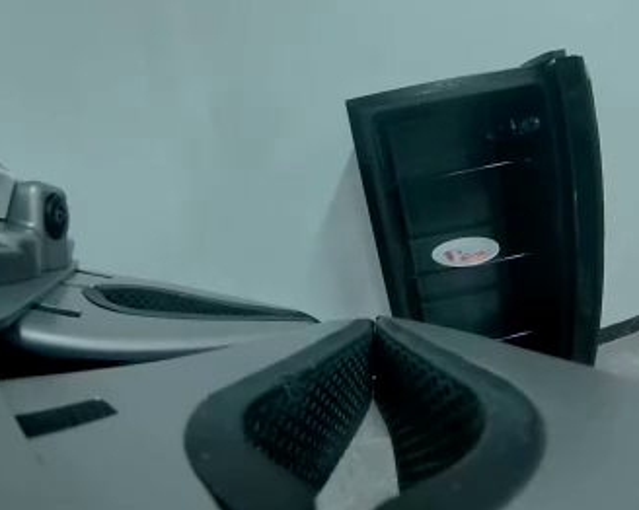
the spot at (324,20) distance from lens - 0.659 meters.
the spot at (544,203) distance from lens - 0.497 meters.
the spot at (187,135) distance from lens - 0.904 meters.
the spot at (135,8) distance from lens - 0.754 meters.
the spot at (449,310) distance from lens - 0.927 meters.
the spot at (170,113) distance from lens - 0.888 meters.
